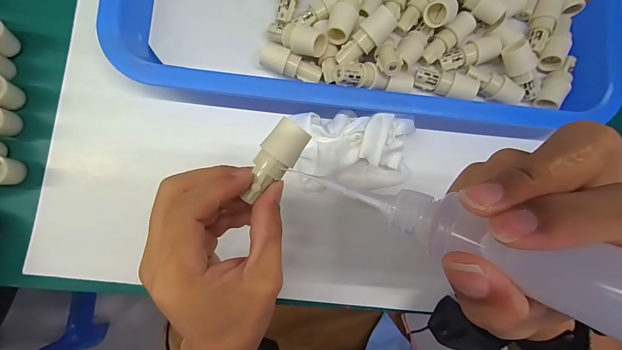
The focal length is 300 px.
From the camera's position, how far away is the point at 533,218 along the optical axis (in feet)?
0.320

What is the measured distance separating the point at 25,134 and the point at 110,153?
0.237 ft

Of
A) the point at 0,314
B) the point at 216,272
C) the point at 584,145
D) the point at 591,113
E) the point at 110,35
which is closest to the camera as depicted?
the point at 584,145

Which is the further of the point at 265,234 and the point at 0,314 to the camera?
the point at 0,314

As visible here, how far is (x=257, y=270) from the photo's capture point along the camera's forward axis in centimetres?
16.6

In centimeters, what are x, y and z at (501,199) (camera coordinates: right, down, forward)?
(6.9, 0.9, 10.8)

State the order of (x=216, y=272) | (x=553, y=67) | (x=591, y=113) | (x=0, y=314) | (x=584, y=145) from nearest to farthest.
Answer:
1. (x=584, y=145)
2. (x=216, y=272)
3. (x=591, y=113)
4. (x=553, y=67)
5. (x=0, y=314)

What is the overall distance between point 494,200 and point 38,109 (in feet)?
1.138

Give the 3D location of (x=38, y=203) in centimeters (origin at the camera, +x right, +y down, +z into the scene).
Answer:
(-22.7, 2.3, 24.9)

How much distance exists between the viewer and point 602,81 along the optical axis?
0.262m

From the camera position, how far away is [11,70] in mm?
249

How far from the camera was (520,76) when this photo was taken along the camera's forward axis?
0.268 m

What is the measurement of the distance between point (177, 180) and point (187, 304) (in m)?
0.065

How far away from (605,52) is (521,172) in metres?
0.263

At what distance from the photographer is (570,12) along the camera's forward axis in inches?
11.37

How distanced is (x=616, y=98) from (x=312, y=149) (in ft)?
0.868

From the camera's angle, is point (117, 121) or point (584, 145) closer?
point (584, 145)

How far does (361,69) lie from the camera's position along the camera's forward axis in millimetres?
248

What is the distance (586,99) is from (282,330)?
1.440 feet

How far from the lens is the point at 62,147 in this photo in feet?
0.832

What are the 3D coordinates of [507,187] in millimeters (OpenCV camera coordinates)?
(71, 5, 109)

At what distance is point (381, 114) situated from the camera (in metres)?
0.246

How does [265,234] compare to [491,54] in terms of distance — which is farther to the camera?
[491,54]
